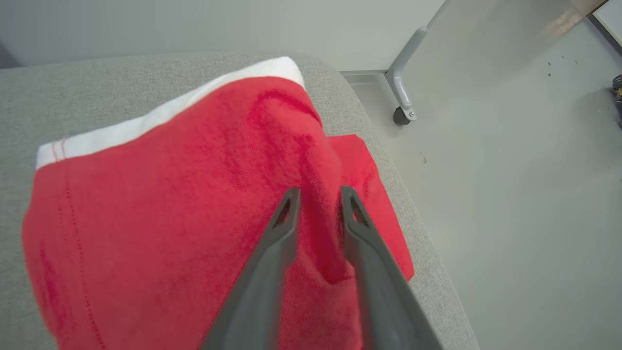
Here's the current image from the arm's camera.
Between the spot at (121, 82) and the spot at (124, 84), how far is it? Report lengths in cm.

0.3 cm.

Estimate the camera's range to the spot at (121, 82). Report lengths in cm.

21.5 cm.

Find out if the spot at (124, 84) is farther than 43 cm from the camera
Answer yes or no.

No.

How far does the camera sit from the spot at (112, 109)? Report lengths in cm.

20.1 cm.

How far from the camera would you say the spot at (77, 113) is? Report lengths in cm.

19.1 cm.

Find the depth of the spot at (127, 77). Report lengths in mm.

220 mm.

